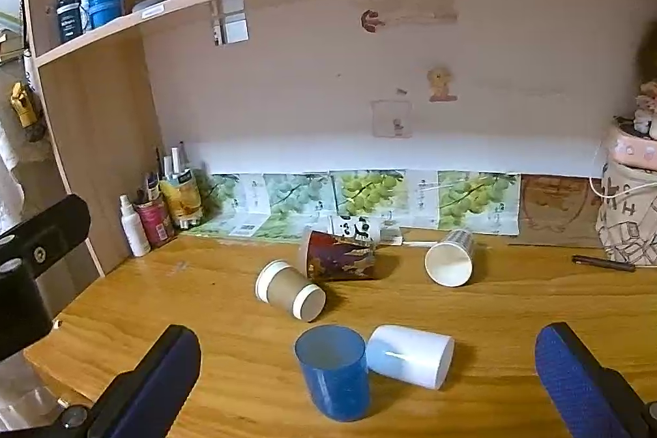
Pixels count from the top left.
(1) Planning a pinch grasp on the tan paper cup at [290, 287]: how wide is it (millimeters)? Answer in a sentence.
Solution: The tan paper cup at [290, 287] is roughly 56 mm across.
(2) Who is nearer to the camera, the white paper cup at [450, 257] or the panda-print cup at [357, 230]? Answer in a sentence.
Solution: Comparing the white paper cup at [450, 257] with the panda-print cup at [357, 230], the nearer to the camera is the white paper cup.
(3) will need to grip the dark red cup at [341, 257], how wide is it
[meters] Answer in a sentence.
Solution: The breadth of the dark red cup at [341, 257] is about 0.066 m.
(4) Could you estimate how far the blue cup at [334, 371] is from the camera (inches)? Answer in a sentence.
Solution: In camera coordinates, the blue cup at [334, 371] has a depth of 13.5 in.
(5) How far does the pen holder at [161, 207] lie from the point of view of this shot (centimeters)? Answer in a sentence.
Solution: The z-distance from the camera to the pen holder at [161, 207] is 77.1 cm.
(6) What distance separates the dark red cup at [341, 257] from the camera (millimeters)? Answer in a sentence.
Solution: Along the camera's viewing axis, the dark red cup at [341, 257] is 587 mm out.
